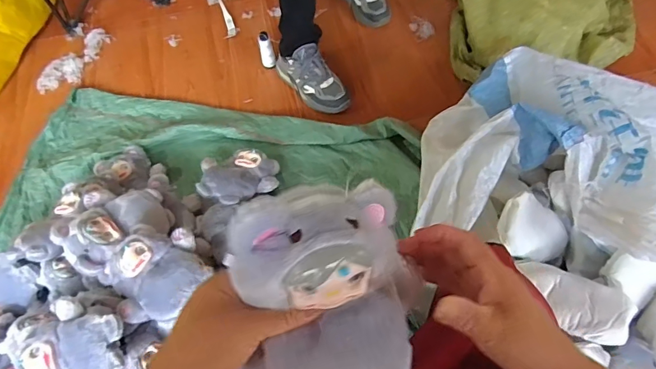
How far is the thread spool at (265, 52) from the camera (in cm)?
120.4
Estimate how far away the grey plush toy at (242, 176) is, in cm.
99.5
